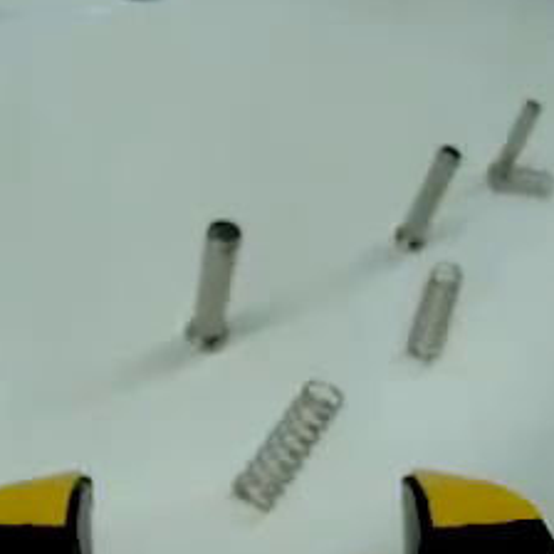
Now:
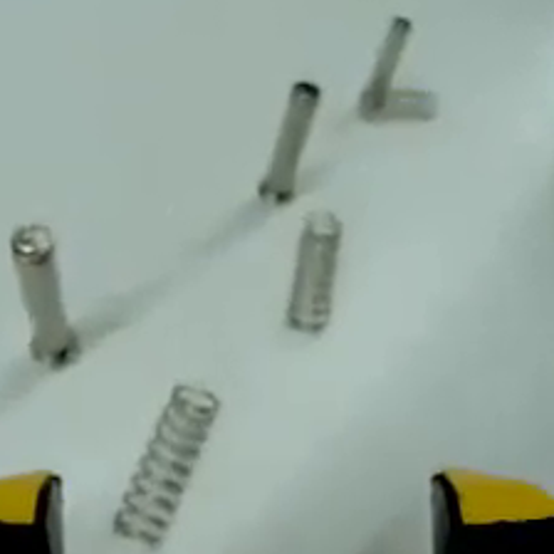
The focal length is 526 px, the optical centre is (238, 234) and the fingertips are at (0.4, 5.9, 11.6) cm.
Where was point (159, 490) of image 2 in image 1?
[277, 466]
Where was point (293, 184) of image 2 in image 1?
[425, 234]
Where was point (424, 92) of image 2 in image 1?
[544, 173]
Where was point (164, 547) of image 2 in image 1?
[274, 516]
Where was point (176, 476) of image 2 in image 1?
[294, 457]
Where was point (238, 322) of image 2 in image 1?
[364, 342]
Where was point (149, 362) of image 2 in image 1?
[287, 360]
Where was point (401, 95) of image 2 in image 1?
[524, 172]
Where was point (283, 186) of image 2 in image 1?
[416, 235]
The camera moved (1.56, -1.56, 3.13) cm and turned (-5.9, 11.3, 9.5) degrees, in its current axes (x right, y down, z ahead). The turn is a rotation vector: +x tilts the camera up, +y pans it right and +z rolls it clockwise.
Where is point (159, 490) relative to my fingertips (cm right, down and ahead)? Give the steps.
In image 1: (277, 466)
Lens distortion: large, but it has little effect on this depth
With the camera's turn undone = (277, 466) rotated by (5.9, -11.3, -9.5) degrees = (206, 403)
Parallax in y = 403 - 490 = -87 px
Pixels from centre = 403 - 234 = 169 px
Depth = (focal length × move down - pixels from centre × move ahead) / parallax = (526 × (-1.56) - 169 × 3.13) / (-87) = (-820.56 - 528.97) / (-87) = -1349.53 / (-87) = 15.5 cm
Right of the camera ≈ -2.6 cm
Down from the camera ≈ 8.3 cm
From the fingertips = (right, down, depth) - fingertips = (-2.6, 8.3, 15.5) - (0.4, 5.9, 11.6) = (-3.0, 2.4, 3.9) cm
Is that point where the fingertips would close? no
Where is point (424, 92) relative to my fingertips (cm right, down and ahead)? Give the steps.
In image 1: (544, 173)
Lens distortion: too large to triangulate
Estimated depth ≈ 30.6 cm
Right of the camera ≈ 11.6 cm
Down from the camera ≈ -8.8 cm
From the fingertips = (right, down, depth) - fingertips = (11.6, -8.8, 30.6) - (0.4, 5.9, 11.6) = (11.2, -14.7, 19.0) cm
Is that point where the fingertips would close? no
